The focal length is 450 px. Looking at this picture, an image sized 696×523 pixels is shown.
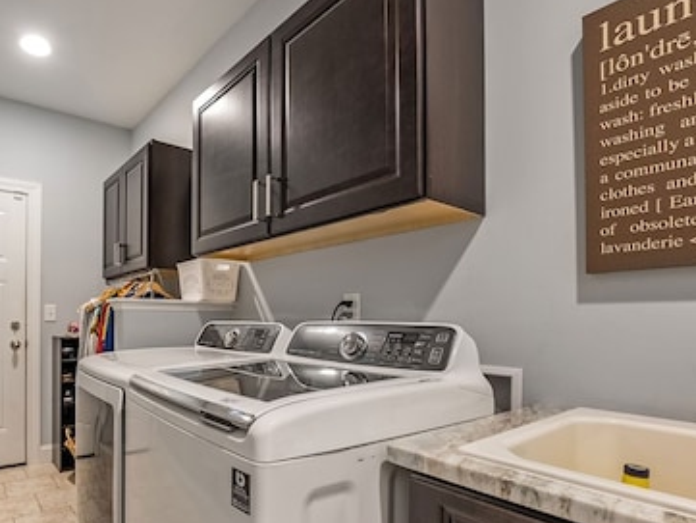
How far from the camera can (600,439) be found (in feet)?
3.54

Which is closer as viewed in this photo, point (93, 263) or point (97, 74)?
point (97, 74)

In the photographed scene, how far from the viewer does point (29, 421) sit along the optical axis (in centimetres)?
277

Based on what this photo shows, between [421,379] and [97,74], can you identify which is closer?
[421,379]

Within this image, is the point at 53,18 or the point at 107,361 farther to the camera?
the point at 53,18

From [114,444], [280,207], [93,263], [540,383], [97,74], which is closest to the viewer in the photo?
[114,444]

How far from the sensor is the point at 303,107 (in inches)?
60.1

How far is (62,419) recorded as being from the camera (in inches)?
109

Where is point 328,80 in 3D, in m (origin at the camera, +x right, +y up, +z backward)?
(-0.09, 0.53, -1.45)

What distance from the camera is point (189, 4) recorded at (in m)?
2.31

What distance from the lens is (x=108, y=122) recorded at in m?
3.43

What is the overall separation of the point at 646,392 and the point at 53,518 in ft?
8.58

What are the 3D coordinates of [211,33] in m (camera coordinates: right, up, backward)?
(-0.79, 1.24, -2.55)

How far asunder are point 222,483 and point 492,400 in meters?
0.72

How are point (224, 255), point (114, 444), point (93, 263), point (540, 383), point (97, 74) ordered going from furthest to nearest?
1. point (93, 263)
2. point (97, 74)
3. point (224, 255)
4. point (540, 383)
5. point (114, 444)

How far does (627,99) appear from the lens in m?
1.25

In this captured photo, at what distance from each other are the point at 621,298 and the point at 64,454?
3.26 meters

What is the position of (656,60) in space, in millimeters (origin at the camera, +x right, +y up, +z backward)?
(630, 419, -1229)

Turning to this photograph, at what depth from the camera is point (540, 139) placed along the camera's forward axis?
139 cm

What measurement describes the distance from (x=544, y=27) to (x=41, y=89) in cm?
301

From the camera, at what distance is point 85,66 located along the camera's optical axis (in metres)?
2.66

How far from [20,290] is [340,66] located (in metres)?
2.83

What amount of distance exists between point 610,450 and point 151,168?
2.38 metres
